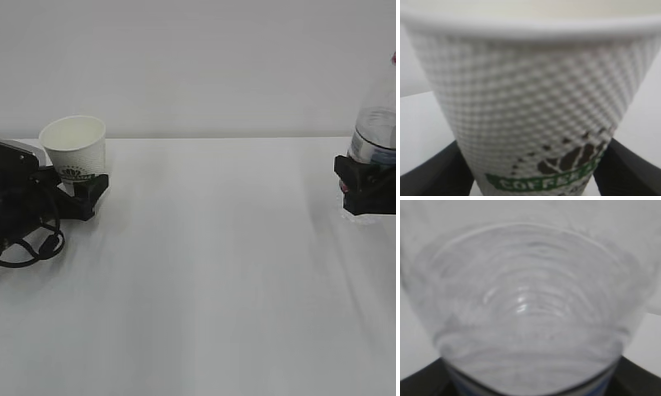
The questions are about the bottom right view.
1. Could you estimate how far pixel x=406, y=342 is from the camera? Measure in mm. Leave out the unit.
273
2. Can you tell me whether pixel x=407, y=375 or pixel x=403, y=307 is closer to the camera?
pixel x=407, y=375
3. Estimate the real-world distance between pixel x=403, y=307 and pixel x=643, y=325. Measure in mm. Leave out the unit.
385
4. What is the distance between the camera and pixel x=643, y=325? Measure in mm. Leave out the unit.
314
